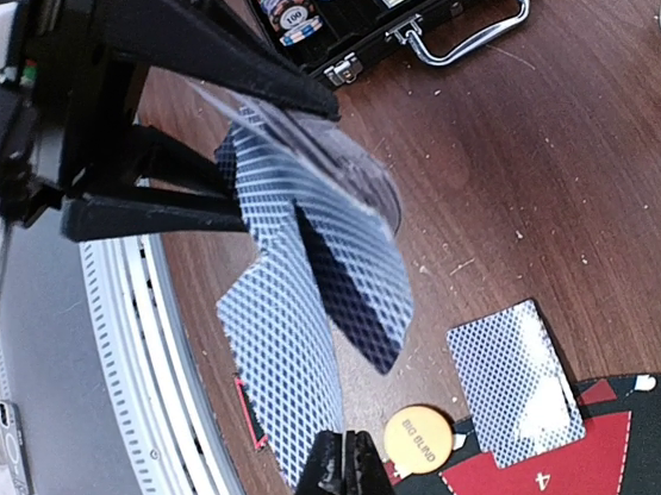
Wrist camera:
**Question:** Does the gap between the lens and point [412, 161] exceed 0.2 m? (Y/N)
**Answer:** Y

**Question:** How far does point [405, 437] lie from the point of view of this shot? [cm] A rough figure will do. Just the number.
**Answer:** 25

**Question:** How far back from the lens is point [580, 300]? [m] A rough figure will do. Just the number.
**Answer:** 0.22

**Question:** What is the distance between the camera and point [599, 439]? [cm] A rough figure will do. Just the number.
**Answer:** 20

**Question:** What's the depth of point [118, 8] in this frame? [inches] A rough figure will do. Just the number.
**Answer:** 3

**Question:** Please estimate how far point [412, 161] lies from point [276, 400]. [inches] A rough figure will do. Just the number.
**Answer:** 9

